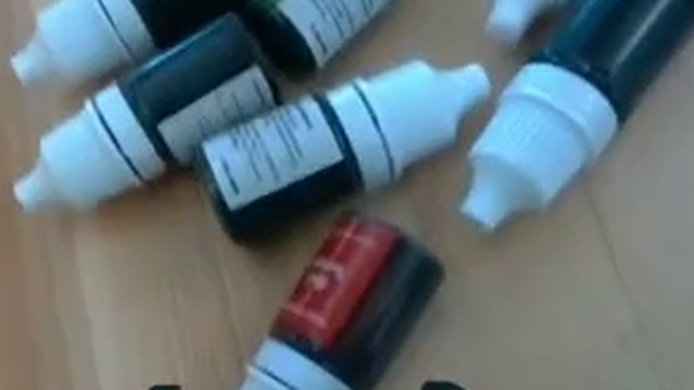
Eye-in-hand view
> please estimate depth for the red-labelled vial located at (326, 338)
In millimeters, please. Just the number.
110
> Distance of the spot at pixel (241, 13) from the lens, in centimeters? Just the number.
13.3
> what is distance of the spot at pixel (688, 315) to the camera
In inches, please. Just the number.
5.0
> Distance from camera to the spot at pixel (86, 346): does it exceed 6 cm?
yes
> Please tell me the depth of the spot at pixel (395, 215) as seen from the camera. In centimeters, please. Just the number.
13.5
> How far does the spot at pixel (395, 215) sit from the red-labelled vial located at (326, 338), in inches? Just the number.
1.3
